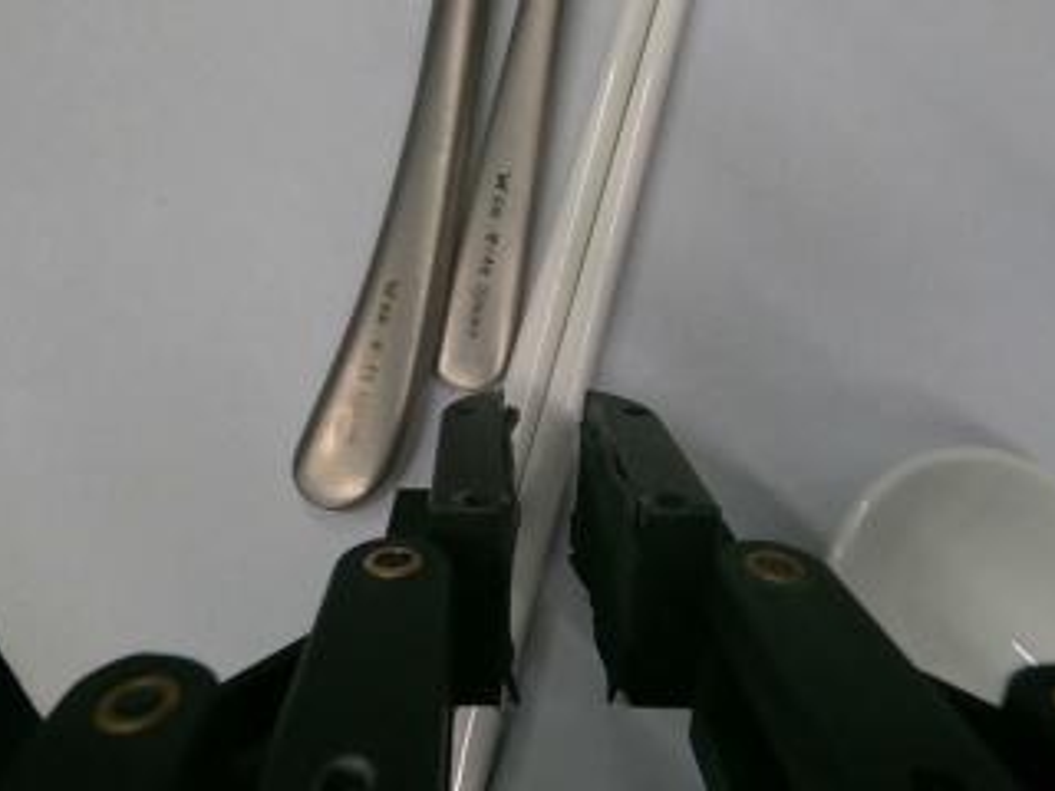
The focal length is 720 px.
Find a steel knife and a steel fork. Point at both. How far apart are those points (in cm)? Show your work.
Steel knife: pixel (410, 278), depth ≈ 12.5 cm
Steel fork: pixel (499, 232), depth ≈ 12.7 cm
Offset in the image plane ≈ 1.8 cm
Depth offset = 12.7 - 12.5 = 0.2 cm
Straight-line distance = √(offset in the image plane² + depth offset²) = √(1.8² + 0.2²) = 1.8 cm
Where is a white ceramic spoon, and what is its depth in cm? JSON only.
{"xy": [997, 561], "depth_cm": 10.6}
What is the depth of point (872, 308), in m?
0.12
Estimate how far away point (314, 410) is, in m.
0.12
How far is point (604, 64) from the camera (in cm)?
13.1
